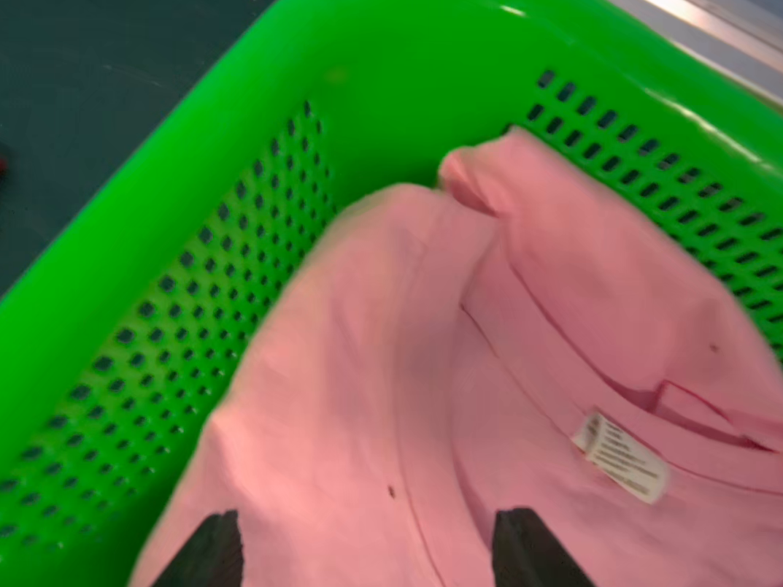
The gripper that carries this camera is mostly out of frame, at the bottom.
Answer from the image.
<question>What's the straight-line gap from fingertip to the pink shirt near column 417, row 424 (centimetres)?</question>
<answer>8.4 centimeters</answer>
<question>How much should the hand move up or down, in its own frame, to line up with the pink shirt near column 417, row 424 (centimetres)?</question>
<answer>down by 3.4 centimeters</answer>
